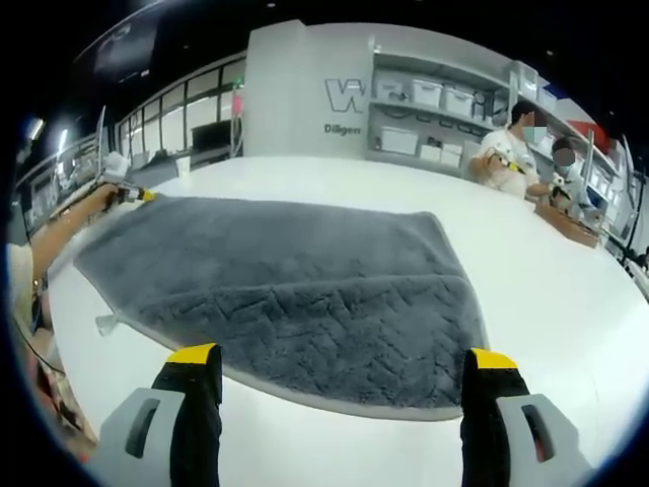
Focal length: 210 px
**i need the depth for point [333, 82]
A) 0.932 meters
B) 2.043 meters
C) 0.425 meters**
B

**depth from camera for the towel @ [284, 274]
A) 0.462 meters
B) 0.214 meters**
B

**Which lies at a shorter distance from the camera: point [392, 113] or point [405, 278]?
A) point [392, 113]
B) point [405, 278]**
B

